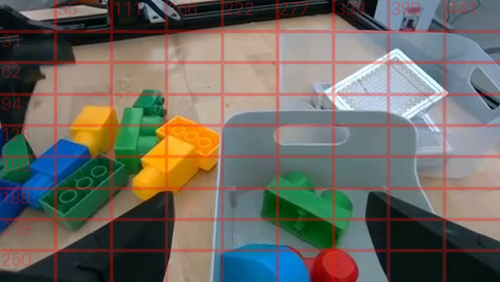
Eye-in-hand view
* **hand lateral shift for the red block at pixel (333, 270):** 4 cm to the right
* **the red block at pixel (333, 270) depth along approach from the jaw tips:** 6 cm
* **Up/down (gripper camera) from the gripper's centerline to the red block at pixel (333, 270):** down
